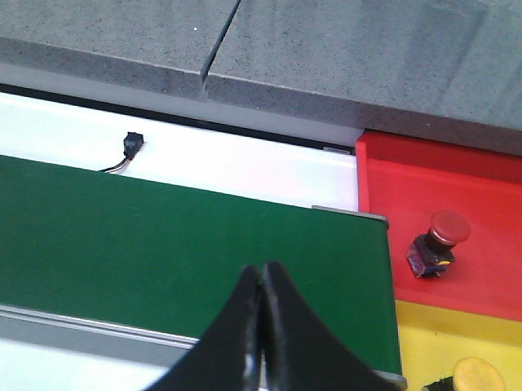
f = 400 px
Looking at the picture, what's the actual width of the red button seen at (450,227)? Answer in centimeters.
Approx. 3.7 centimeters
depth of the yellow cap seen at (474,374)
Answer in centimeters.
Approx. 30.0 centimeters
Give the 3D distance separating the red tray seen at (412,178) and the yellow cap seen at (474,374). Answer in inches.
Approx. 11.6 inches
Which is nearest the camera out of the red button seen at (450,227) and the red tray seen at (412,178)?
The red button
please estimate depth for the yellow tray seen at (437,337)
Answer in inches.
Approx. 15.6 inches
